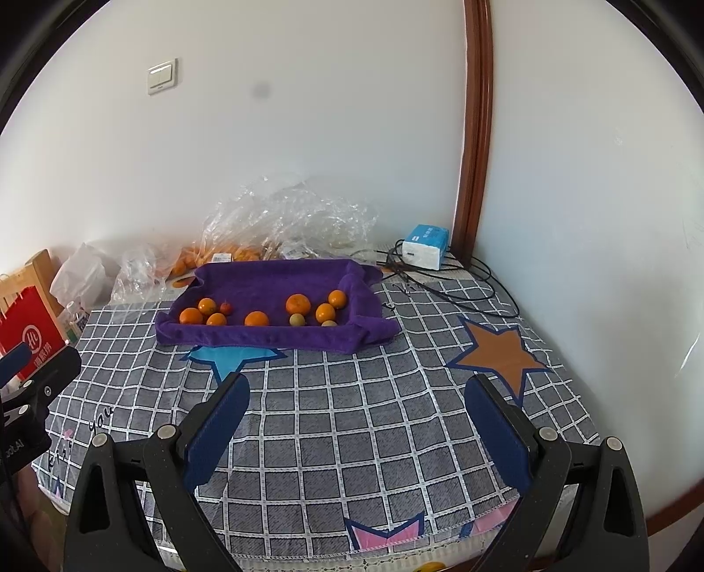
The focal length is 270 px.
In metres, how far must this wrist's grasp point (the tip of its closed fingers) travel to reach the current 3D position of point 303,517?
0.201

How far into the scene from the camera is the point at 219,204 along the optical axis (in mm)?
550

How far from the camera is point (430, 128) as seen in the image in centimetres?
57.8

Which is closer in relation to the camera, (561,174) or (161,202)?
(561,174)

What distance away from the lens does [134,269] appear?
18.46 inches

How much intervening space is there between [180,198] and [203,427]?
71.0cm

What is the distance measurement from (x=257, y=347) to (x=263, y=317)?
0.049 meters

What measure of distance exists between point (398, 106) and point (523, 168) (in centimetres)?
33.1

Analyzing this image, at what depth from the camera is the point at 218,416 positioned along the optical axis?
0.259ft

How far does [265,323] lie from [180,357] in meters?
0.157

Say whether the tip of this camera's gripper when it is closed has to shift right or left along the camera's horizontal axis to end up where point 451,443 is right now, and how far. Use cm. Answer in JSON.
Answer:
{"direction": "right", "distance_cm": 10.5}

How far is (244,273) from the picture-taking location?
1.755 feet

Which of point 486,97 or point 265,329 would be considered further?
point 486,97

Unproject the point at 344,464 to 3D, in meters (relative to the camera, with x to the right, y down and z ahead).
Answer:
(-0.014, 0.177, 0.253)

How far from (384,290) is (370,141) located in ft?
1.234

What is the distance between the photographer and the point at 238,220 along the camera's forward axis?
0.592 meters

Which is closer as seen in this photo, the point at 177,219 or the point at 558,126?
the point at 558,126

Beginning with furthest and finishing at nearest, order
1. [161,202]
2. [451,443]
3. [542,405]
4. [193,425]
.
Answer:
1. [161,202]
2. [542,405]
3. [451,443]
4. [193,425]

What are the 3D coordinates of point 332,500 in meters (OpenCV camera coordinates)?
(-0.025, 0.204, 0.220)

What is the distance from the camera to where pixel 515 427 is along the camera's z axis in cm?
6.9

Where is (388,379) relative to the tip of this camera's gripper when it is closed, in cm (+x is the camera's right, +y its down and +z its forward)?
(4.0, 7.0, 22.3)

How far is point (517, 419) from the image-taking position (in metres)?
0.073

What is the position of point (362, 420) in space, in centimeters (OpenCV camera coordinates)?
(0.6, 14.3, 29.9)

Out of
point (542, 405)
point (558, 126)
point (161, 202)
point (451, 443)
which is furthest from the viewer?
point (161, 202)

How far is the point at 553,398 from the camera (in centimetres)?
30.7

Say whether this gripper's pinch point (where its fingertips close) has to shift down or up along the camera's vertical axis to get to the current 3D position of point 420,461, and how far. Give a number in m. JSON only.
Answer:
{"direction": "down", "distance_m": 0.140}

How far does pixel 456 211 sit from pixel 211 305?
668 millimetres
